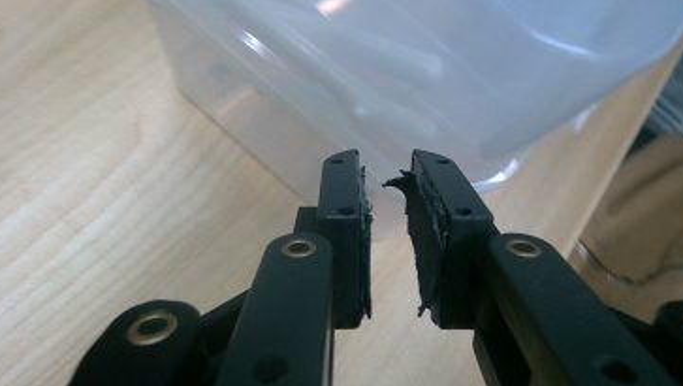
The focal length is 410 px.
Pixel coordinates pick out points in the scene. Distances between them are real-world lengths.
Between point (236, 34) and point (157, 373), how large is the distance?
0.127 metres

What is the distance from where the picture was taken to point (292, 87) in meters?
0.150

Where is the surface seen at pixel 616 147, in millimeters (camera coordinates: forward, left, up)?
(300, -208, 34)

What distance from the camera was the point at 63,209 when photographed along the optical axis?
8.66 inches

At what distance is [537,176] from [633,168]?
0.131 meters

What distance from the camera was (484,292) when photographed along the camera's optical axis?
0.254 ft

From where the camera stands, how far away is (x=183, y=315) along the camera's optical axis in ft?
0.210

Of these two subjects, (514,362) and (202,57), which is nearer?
(514,362)

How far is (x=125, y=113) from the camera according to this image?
0.790 feet

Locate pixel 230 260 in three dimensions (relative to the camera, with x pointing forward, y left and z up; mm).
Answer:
(227, 61, -37)

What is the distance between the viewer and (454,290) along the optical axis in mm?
83

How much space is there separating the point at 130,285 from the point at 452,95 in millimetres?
232

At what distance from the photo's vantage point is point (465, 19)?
0.308 m

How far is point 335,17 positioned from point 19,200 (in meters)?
0.219

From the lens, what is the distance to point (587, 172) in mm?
288

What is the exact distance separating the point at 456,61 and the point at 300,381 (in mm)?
287

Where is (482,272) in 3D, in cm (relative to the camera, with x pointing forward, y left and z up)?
(7.7, -2.7, -1.5)

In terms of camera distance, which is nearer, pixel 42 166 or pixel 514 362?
pixel 514 362

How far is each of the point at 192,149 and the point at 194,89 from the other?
35 millimetres

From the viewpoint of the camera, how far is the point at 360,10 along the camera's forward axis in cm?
29.4

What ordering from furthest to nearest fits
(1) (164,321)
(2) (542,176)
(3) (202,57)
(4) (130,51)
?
(2) (542,176) → (4) (130,51) → (3) (202,57) → (1) (164,321)

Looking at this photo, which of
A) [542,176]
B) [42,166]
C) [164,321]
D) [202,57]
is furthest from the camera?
[542,176]
